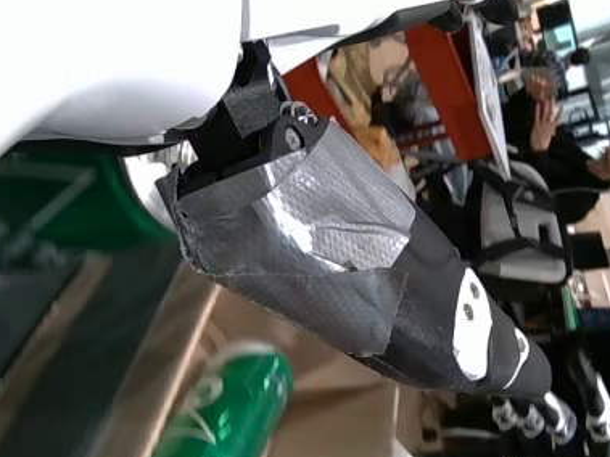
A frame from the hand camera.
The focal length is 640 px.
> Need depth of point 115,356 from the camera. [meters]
About 0.27 m.
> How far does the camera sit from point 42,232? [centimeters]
About 21 cm.
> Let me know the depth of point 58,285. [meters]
About 0.34 m.
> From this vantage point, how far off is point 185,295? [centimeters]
About 28 cm.
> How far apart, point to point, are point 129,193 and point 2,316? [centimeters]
About 15 cm.
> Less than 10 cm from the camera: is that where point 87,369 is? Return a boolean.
False
